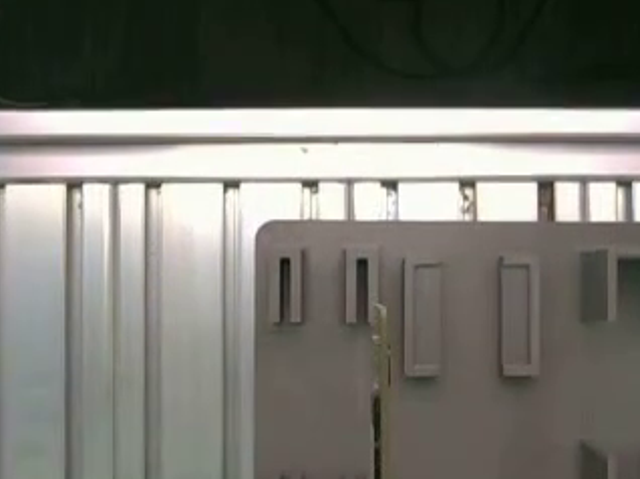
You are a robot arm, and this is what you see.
Which is farther from the spot the photo was taken from, the spot at pixel [626, 232] or the spot at pixel [139, 87]?
=> That's the spot at pixel [139, 87].
Please tell me the depth of the grey tray at [459, 441] as seen from the camera.
=> 0.389 meters from the camera.
How distant is the spot at pixel [626, 232] from the grey tray at [459, 441]?
=> Straight line: 0.133 meters.
How far into the scene is the table at [59, 411], counting from the camera?
=> The table at [59, 411] sits about 0.401 meters away.
What is the distance between the spot at pixel [139, 87] and the table at [59, 411], measured point to point?
=> My estimate is 0.912 meters.
If I drew a straight line from the spot at pixel [538, 294] to the spot at pixel [355, 125], how long would it be?
=> About 0.123 meters, straight-line.
The spot at pixel [419, 264] — depth?
=> Somewhere near 0.384 meters.
